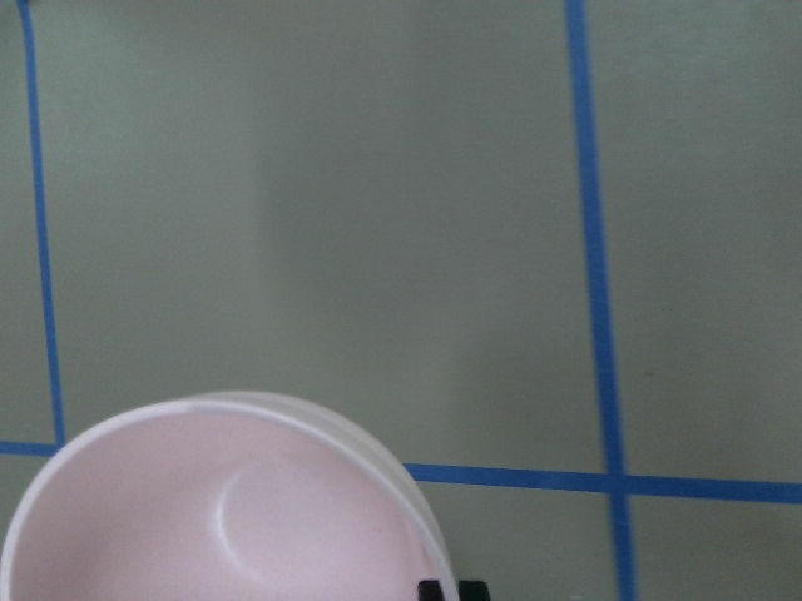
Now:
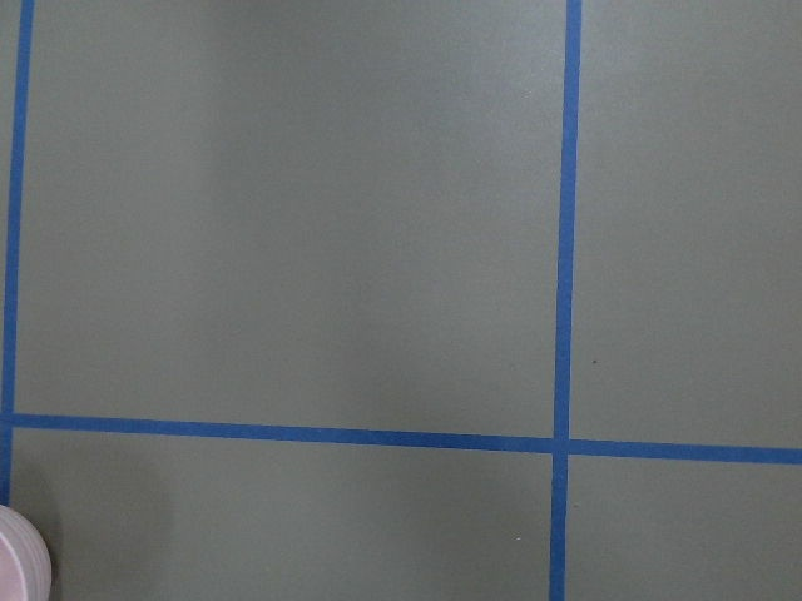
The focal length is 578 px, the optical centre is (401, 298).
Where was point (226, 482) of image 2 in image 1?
hidden
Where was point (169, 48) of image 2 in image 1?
[136, 63]
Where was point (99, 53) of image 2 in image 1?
[81, 81]
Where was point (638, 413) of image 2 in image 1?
[673, 436]
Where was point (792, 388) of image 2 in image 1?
out of view
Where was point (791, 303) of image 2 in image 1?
out of view
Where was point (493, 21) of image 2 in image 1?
out of view
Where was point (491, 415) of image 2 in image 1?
[486, 437]
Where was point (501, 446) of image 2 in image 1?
[500, 475]
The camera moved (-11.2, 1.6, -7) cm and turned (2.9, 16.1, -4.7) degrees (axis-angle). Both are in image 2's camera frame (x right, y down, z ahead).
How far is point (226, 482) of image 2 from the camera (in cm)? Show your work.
Same point in image 1: hidden, so can't triangulate
Depth: about 40.2 cm
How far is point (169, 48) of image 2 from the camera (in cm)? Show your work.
Same point in image 1: (136, 63)
Lens distortion: small
With the camera's turn undone = (136, 63) rotated by (-2.9, -16.1, 4.7) degrees = (-62, 24)
Disparity in x = -62 - 169 = -231 px
Pixels from centre = -62 - 401 = -463 px
Depth = (focal length * move right - pixels from centre * move ahead) / disparity = (578 * (-11.2) - (-463) * (-7)) / (-231) = (-6473.6 - 3241) / (-231) = -9714.6 / (-231) = 42.1 cm
